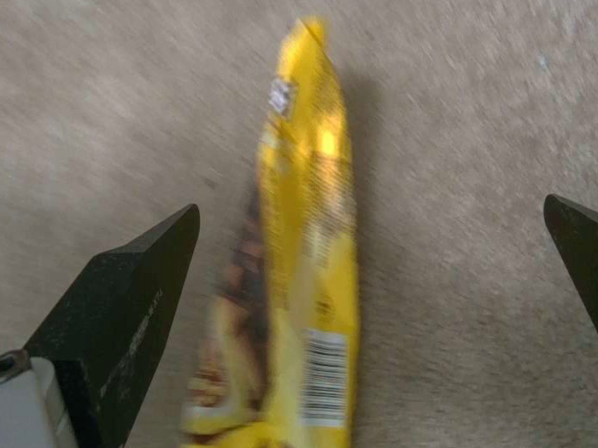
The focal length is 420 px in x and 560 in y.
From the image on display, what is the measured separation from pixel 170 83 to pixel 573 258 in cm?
25.5

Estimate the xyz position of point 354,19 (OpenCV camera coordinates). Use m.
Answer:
(0.035, -0.098, 0.259)

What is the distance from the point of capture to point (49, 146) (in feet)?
0.991

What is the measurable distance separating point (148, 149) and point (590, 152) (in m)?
0.262

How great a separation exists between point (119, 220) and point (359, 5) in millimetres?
184

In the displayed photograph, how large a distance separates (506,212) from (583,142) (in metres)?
0.050

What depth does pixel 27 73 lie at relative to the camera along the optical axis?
32.4cm

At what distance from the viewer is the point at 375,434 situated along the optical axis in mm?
204

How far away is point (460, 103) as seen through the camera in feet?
0.743

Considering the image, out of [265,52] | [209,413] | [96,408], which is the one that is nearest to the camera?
[96,408]

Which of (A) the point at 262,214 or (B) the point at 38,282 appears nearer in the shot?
(A) the point at 262,214

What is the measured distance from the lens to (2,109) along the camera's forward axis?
322 millimetres

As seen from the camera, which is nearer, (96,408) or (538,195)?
(96,408)

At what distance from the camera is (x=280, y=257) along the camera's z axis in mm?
188

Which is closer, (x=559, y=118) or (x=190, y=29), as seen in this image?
(x=559, y=118)

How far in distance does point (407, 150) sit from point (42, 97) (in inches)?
10.36

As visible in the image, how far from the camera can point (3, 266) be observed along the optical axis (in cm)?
28.9

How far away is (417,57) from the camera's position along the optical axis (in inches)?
9.46

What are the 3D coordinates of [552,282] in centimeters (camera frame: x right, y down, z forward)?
(12.5, 2.2, 19.4)

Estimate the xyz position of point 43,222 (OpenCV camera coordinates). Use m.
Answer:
(-0.167, -0.001, 0.288)

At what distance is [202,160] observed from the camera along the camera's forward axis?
0.873ft

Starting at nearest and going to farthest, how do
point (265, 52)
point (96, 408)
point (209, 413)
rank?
point (96, 408)
point (209, 413)
point (265, 52)

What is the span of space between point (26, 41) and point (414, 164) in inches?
11.90
